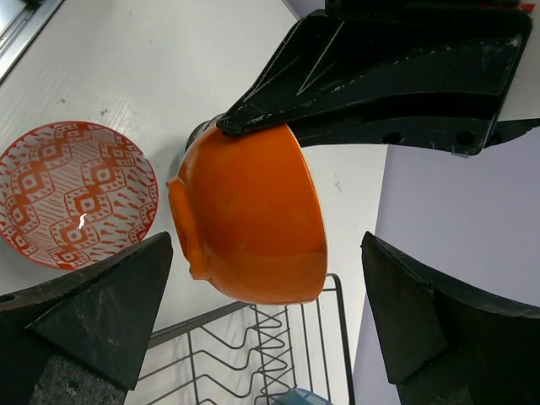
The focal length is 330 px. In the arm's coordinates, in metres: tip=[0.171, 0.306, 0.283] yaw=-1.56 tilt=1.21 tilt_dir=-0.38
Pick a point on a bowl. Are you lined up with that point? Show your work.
Bowl: pixel (245, 202)
Going straight down, the gripper lands at: (265, 241)
Offset right in the image ~ -0.014 m
Offset up in the image ~ 0.016 m
Image right, in the arm's axes = (cos(yaw), sin(yaw)) = (cos(-1.56), sin(-1.56)) = (0.011, -1.000)
Image up, in the arm's axes = (-sin(yaw), cos(yaw)) = (1.000, 0.011)
Move = offset right * image right + offset up * image up = -0.014 * (0.011, -1.000) + 0.016 * (1.000, 0.011) = (0.016, 0.014) m
Target = tip + move = (0.171, 0.306) + (0.016, 0.014) = (0.187, 0.320) m
Distance to move = sqrt(0.016**2 + 0.014**2) = 0.021 m
Lined up (within 0.02 m)? 0.021 >= 0.02, so no
